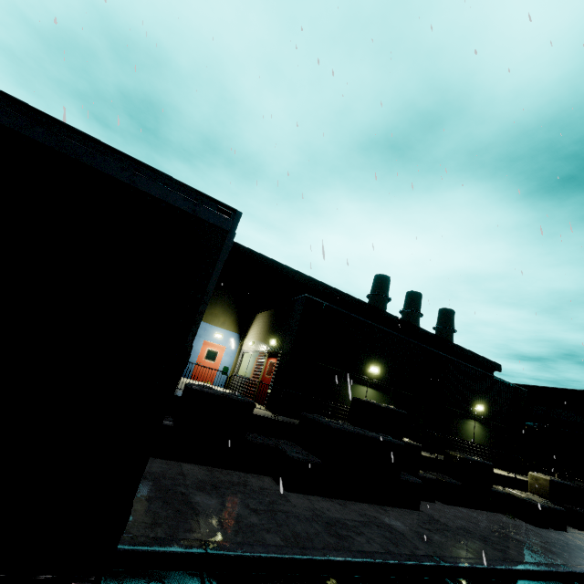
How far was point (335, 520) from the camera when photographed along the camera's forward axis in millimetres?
6609

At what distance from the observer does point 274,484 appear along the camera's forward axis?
25.6 ft

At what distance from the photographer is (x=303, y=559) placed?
4.69 meters

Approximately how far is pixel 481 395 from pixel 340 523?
14.7 m

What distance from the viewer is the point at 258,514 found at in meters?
5.83

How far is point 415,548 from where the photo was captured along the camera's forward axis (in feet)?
20.8

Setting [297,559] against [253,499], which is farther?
[253,499]

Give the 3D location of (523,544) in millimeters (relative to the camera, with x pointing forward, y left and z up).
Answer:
(8922, -7068, -7709)

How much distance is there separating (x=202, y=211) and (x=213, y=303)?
1731cm

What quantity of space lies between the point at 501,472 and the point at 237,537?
55.3 feet

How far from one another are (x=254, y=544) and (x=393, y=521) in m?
4.84

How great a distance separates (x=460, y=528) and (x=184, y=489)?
823 centimetres

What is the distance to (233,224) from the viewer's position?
2602 millimetres

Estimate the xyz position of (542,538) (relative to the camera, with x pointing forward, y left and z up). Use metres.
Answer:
(10.21, -8.76, -8.63)

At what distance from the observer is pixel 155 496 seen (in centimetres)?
533

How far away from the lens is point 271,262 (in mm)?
20766

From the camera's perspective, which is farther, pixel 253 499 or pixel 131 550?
pixel 253 499

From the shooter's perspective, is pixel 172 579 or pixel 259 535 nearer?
pixel 172 579

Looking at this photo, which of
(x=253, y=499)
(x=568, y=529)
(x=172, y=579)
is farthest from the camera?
(x=568, y=529)

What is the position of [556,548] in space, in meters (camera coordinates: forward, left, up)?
(9.45, -8.55, -8.32)

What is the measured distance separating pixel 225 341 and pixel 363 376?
30.9 ft

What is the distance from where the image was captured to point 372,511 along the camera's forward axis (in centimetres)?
795

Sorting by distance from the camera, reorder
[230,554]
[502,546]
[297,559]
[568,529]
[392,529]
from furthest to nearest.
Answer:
[568,529] → [502,546] → [392,529] → [297,559] → [230,554]
